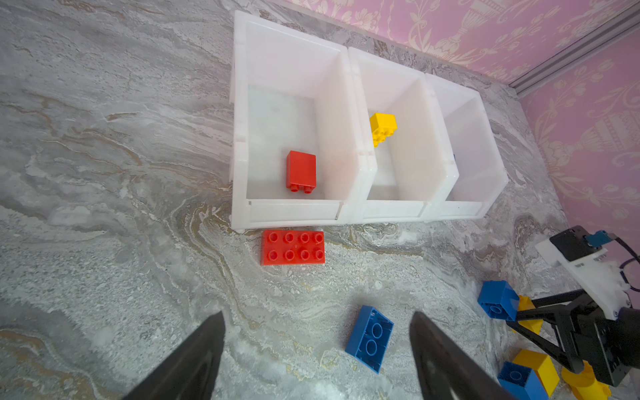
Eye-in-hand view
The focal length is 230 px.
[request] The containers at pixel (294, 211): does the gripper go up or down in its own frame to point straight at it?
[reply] down
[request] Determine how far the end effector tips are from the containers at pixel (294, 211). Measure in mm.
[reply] 129 mm
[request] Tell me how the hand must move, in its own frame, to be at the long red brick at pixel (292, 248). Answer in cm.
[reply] left 2.3 cm, down 5.8 cm, forward 11.9 cm
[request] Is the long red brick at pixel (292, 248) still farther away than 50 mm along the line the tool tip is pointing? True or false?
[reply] true
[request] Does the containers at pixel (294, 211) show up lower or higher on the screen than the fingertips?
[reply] higher
